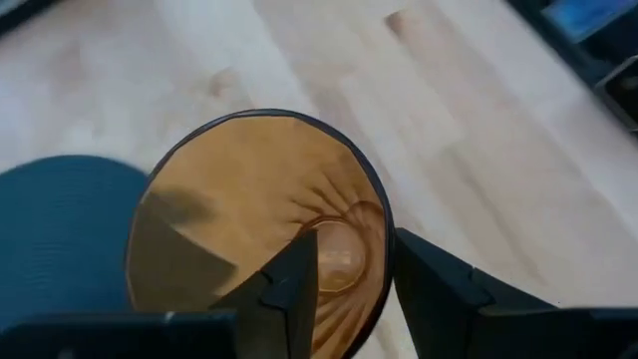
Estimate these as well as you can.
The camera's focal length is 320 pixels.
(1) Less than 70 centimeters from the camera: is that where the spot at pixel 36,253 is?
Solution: Yes
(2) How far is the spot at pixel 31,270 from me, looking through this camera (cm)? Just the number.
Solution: 28.0
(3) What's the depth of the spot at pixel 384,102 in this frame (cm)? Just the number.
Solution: 26.2
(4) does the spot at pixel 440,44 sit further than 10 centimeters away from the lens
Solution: Yes
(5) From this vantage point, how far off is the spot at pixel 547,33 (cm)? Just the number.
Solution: 25.2
